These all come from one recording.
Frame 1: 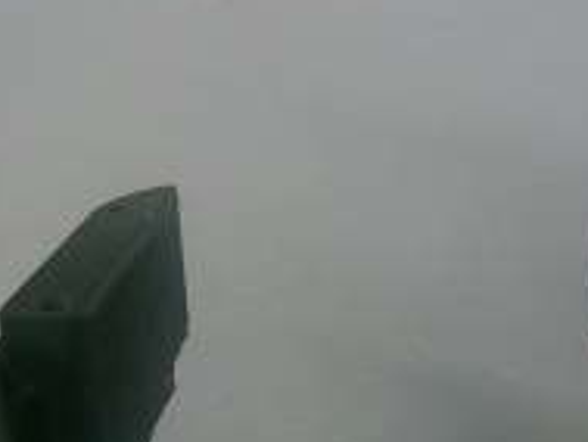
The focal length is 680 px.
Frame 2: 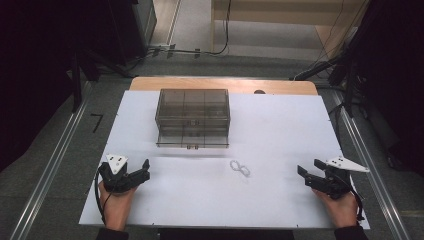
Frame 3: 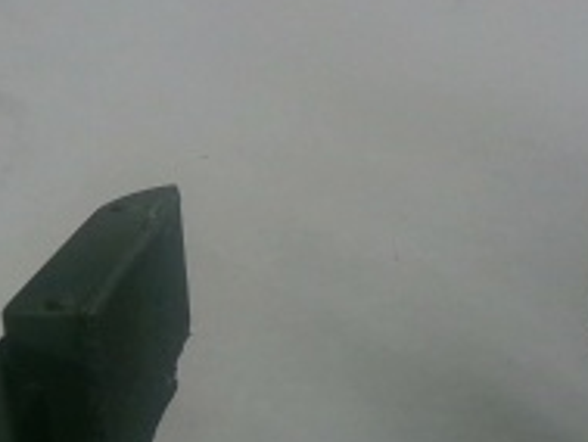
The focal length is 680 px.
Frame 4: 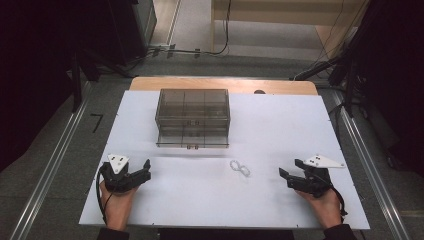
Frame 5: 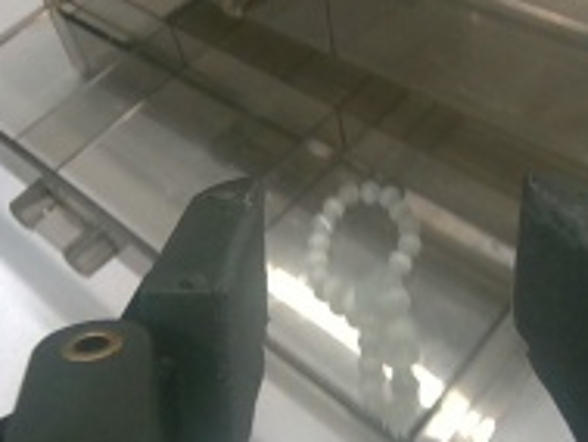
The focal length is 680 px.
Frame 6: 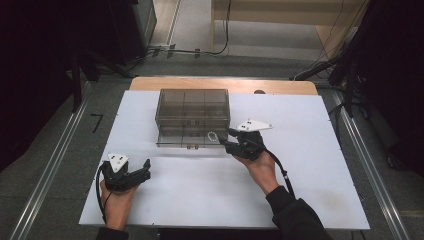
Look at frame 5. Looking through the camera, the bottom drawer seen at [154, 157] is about 0.258 m away.
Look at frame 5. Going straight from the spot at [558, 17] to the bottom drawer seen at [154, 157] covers 0.173 m.
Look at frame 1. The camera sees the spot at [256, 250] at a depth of 0.159 m.
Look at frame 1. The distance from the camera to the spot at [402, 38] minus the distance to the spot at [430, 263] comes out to 0.042 m.
